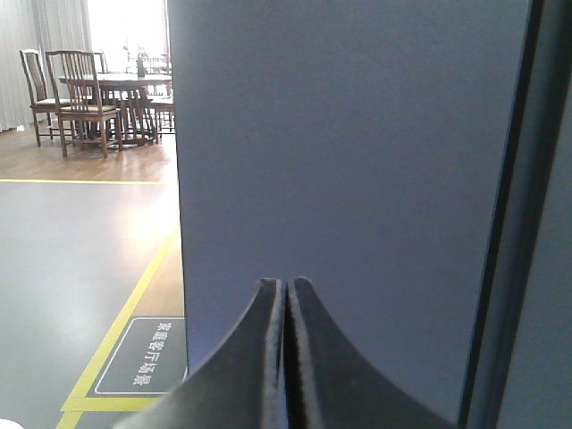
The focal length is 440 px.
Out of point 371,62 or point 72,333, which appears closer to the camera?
point 371,62

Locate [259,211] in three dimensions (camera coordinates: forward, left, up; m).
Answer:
(0.513, 0.028, -0.013)

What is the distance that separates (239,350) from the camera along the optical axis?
80 millimetres

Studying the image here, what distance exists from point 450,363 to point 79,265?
83.14 inches

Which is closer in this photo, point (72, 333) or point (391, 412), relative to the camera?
point (391, 412)

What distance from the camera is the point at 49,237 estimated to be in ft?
8.65

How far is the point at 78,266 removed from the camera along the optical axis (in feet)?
7.44

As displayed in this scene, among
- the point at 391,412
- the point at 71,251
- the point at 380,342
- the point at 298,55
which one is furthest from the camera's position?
the point at 71,251

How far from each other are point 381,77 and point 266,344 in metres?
0.43

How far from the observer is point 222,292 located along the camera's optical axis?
544 millimetres

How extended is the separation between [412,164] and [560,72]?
0.17 metres

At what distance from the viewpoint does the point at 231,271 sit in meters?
0.54

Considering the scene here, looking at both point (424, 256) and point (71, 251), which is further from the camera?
point (71, 251)

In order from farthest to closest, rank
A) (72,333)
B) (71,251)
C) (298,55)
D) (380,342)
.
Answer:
(71,251), (72,333), (380,342), (298,55)

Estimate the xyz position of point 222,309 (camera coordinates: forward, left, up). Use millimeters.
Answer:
(551, 76, -137)

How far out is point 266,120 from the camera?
480 millimetres

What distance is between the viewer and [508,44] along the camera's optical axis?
0.45m

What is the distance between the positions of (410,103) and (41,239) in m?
2.66

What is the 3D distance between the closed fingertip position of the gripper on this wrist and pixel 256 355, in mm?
42

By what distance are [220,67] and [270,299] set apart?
15.82 inches

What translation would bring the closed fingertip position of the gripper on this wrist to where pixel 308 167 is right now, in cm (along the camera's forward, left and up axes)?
(37.8, -2.9, 6.7)

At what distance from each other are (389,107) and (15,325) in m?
1.86

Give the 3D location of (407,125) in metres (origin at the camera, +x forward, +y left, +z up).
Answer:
(0.485, -0.137, 0.082)

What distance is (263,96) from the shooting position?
1.551 feet

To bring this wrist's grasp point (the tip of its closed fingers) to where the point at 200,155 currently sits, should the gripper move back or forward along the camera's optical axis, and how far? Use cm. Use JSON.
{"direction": "forward", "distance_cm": 36.8}

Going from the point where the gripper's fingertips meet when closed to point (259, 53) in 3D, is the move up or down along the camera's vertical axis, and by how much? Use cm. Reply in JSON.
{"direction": "up", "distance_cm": 18.3}

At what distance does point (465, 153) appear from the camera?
494 mm
